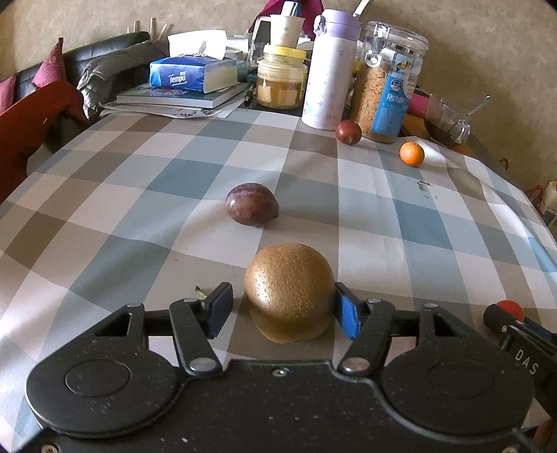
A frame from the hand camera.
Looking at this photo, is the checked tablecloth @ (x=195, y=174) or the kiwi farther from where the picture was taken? The checked tablecloth
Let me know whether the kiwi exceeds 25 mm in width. Yep
